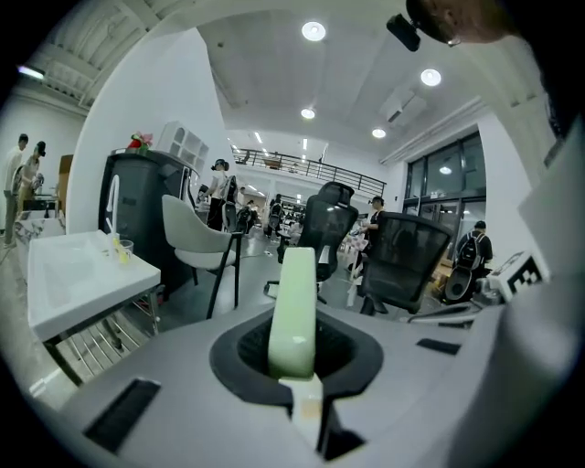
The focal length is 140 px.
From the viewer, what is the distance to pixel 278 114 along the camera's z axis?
15.323 feet

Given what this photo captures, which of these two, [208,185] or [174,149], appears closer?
[174,149]

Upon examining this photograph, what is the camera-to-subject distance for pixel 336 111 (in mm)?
4177

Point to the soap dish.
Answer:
(125, 249)

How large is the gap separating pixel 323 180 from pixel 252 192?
312.5cm

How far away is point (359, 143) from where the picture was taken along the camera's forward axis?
205.05 inches

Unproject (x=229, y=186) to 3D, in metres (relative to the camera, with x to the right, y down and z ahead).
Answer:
(-0.911, -0.715, 1.891)

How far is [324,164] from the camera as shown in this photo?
5.680 metres

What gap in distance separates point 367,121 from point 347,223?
231.00 inches

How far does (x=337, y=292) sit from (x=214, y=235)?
1.610m

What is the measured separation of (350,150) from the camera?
5.490 m

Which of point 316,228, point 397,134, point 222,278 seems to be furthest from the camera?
point 397,134

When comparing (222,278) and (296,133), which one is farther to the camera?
(296,133)

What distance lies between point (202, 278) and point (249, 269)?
26.68 inches

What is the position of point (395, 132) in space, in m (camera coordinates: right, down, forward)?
(4.185, -4.072, 4.007)

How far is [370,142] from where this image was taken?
196.54 inches

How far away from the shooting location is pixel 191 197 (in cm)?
100.8

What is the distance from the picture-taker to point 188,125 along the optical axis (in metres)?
1.662
